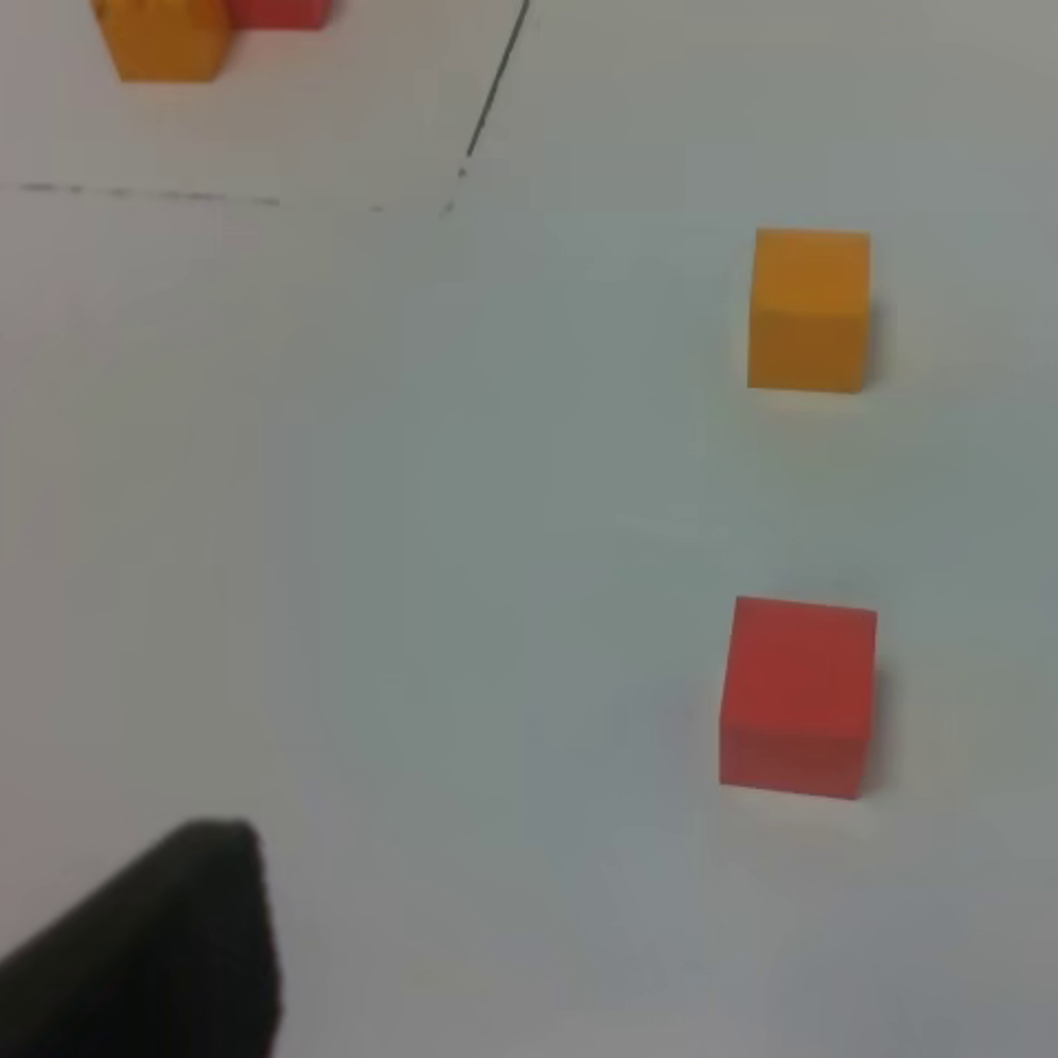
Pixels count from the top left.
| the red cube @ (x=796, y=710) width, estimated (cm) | 3.7 |
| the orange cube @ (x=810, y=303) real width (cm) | 3.6 |
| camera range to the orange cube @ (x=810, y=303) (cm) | 41.0 |
